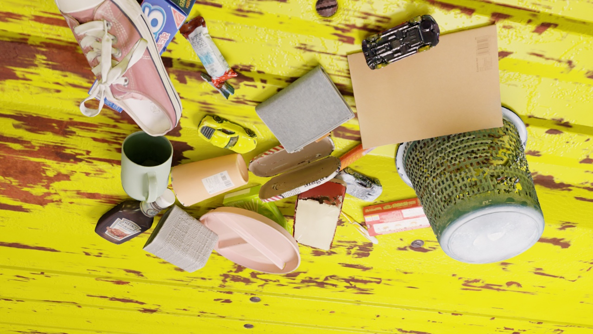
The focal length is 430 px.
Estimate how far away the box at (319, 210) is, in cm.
82.0
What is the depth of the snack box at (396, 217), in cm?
87.9
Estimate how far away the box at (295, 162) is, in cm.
74.6
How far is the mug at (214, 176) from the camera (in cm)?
77.1
